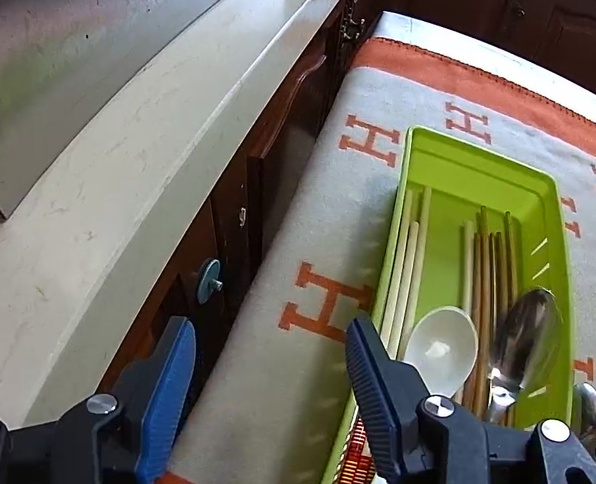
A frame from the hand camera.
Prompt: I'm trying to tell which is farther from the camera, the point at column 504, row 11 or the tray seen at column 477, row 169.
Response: point at column 504, row 11

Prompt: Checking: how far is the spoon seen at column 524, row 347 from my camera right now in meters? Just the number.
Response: 0.192

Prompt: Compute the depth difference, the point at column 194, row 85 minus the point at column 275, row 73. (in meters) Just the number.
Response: -0.051

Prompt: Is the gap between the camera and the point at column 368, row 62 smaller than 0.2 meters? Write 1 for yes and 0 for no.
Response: 0

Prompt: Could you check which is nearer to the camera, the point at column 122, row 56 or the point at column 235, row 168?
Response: point at column 122, row 56

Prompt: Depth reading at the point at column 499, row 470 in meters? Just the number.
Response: 0.068

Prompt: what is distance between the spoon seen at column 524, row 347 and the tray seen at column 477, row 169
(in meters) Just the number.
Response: 0.131

